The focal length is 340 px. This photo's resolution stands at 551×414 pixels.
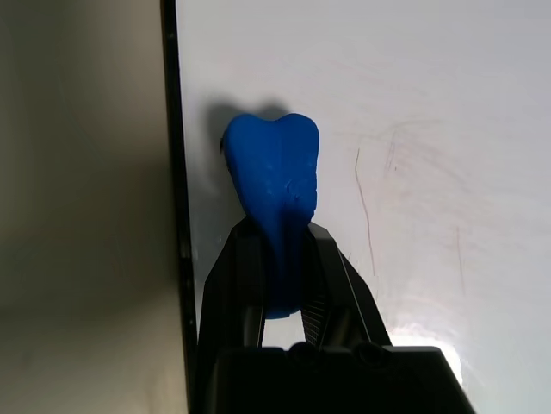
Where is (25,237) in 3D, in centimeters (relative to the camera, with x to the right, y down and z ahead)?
(-9.8, 1.2, 13.4)

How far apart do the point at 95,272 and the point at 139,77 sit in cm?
8.4

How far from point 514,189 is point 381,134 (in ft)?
0.239

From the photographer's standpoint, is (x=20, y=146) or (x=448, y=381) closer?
(x=448, y=381)

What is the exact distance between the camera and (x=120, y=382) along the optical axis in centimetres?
14.2

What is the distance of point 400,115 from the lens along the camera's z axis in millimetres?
155

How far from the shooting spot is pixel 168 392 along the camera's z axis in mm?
146

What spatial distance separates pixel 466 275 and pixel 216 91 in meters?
0.144

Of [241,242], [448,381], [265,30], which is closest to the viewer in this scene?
[448,381]

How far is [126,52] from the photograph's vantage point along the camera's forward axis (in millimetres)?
141

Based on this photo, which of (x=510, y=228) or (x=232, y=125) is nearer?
(x=232, y=125)

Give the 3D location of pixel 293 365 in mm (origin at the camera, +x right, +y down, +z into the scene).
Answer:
(4, 29, 61)

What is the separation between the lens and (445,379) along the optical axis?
0.062 m

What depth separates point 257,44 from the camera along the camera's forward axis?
0.149m

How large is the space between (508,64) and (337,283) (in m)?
0.148

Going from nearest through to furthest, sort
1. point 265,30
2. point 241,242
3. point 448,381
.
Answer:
point 448,381 → point 241,242 → point 265,30

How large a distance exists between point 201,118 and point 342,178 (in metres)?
0.068

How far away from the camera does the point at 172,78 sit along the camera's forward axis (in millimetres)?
144

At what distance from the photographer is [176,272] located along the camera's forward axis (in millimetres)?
145

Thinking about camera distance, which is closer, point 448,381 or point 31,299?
point 448,381

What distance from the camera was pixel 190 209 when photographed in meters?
0.147

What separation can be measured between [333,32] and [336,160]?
58mm

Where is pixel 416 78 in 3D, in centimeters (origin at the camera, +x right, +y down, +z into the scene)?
(6.7, -5.9, 15.5)
